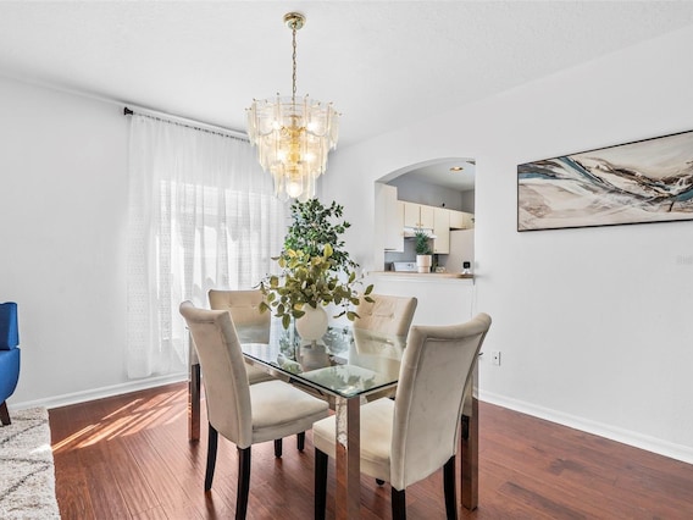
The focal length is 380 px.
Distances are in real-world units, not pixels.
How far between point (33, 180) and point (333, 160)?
3.01 m

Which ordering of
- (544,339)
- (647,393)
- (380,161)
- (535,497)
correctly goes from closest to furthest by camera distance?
(535,497)
(647,393)
(544,339)
(380,161)

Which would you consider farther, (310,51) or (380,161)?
(380,161)

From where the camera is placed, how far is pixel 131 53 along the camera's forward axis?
250cm

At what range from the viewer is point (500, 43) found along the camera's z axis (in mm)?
2499

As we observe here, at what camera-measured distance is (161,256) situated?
350 centimetres

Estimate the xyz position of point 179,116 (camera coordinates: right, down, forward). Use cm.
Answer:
(-159, -137, 360)

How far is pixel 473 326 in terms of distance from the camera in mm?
1455

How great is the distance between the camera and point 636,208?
8.32ft

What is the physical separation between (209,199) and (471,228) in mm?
4318

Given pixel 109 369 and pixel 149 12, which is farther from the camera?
pixel 109 369

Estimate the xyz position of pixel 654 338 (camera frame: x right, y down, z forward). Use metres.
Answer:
(1.92, 0.49, 2.49)

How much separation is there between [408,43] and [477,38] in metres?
0.43

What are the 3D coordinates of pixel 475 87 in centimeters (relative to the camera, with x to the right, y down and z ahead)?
(102, -138, 312)

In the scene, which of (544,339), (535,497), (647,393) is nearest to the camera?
(535,497)

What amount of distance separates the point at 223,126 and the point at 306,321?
265cm

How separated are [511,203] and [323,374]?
2.29 m

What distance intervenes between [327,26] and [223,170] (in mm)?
2084

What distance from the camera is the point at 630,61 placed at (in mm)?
2587

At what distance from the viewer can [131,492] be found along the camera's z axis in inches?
74.8

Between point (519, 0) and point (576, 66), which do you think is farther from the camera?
point (576, 66)

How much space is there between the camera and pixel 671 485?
2106mm

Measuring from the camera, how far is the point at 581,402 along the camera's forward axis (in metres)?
2.79
